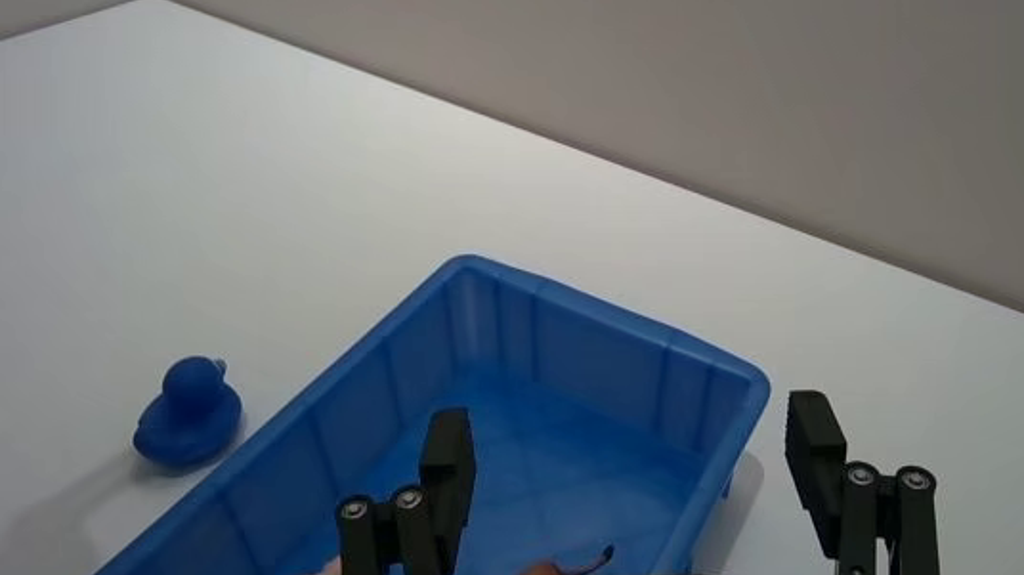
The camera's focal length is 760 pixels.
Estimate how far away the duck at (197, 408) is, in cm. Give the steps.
Real size ≈ 5.6 cm
Edge pixels: (162, 469), (224, 364)
Size in the image = √((224 - 162)² + (469 - 364)²) = 122 px
Depth = focal length × real size / size in the image = 760 × 5.6 / 122 = 34.9 cm
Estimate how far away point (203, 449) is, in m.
0.368
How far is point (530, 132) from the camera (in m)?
0.637
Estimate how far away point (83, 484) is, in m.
0.371
